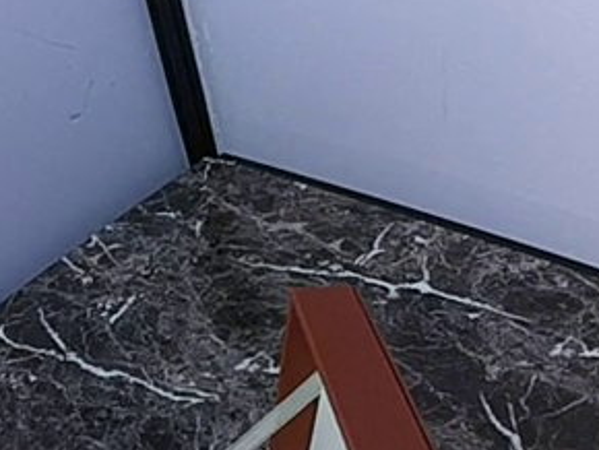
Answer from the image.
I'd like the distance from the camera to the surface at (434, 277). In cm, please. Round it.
62 centimetres
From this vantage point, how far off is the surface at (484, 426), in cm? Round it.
48 centimetres
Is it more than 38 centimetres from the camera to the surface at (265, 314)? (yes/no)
Yes
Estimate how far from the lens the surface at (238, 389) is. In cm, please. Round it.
54 centimetres
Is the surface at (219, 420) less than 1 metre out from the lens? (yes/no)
Yes
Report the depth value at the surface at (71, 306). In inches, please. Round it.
26 inches
